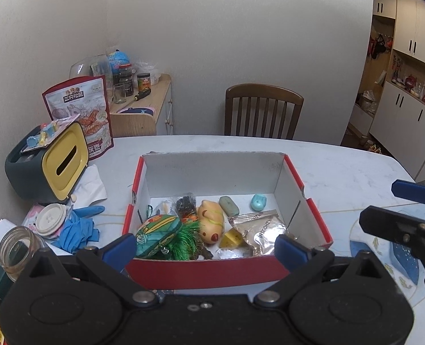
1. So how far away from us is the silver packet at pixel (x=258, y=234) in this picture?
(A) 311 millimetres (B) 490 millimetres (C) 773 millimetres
A
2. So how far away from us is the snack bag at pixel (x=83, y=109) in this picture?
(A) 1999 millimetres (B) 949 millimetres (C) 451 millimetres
C
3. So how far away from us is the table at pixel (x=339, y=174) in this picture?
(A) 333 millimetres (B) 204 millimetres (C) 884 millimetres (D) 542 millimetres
D
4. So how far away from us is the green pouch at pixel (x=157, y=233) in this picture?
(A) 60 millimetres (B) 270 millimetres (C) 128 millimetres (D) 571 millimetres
B
